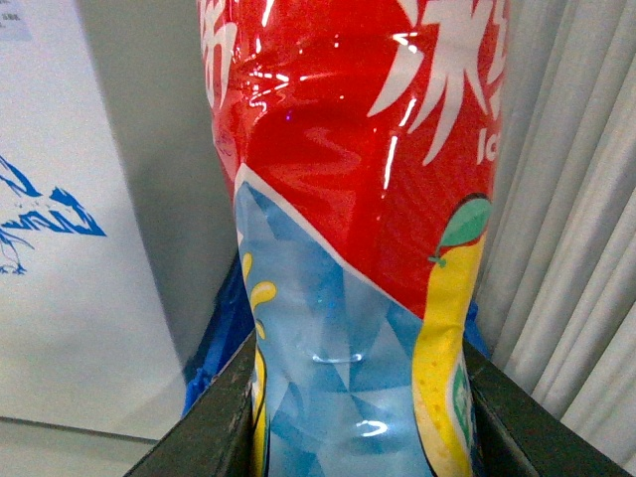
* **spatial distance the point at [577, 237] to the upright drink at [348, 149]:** 15.7 in
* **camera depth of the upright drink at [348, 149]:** 2.4 in
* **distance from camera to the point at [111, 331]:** 16.5 in
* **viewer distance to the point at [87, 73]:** 10.3 in
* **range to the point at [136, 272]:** 14.5 in
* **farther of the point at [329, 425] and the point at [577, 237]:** The point at [577, 237]
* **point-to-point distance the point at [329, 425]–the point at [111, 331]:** 16.7 in
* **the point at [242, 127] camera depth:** 2.5 in
